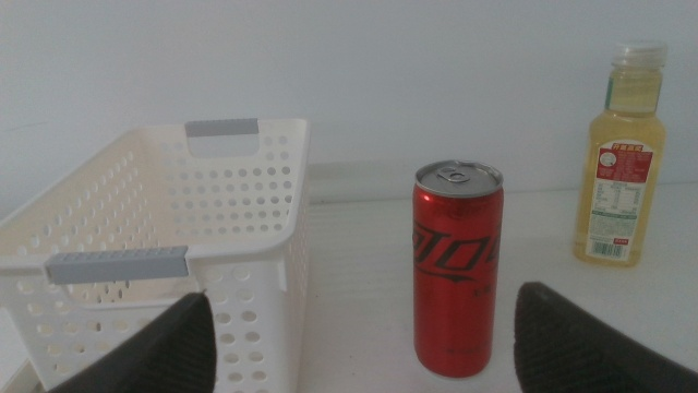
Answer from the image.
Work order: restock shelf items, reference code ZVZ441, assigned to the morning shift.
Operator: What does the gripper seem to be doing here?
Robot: It seems to be reaching toward the can, perhaps to pick it up.
Operator: Do you think point (227, 51) or the basket wall at (252, 262) is closer to the camera? Tell me briefly.
Robot: The basket wall at (252, 262) is nearer.
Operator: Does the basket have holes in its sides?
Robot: Yes, its sides are full of small holes.
Operator: Who's farther from the camera here, point (192, 269) or point (581, 275)? Tell me briefly.
Robot: It's point (581, 275).
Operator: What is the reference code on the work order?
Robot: ZVZ441
Operator: Estimate depth: point (409, 177). Report lengths in cm. Tell me briefly.
Robot: It's roughly 63.5 cm from the lens.
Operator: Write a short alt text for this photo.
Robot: Basket, drink can and bottle on a white surface
